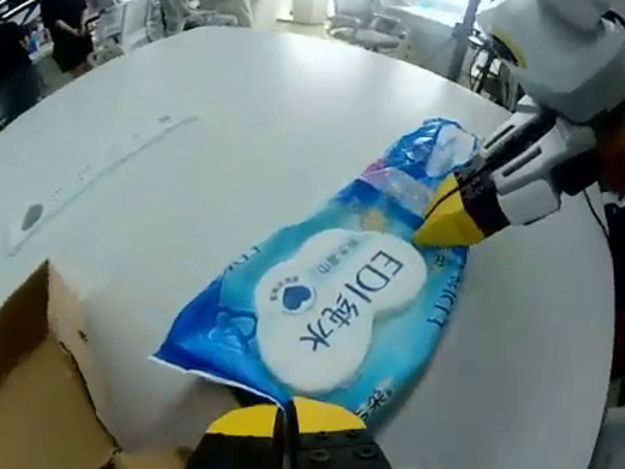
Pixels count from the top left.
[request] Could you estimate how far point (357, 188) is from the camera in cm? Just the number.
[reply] 20.7
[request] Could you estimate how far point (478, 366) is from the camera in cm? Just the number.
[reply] 16.8
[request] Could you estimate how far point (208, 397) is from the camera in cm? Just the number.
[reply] 14.8
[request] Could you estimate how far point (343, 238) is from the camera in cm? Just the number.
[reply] 18.2
